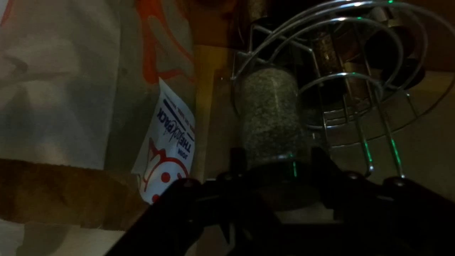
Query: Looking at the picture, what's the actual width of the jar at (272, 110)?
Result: 3.8 centimetres
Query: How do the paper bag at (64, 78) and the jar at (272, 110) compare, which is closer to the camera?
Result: the paper bag
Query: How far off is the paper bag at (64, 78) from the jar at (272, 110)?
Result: 11.5 centimetres
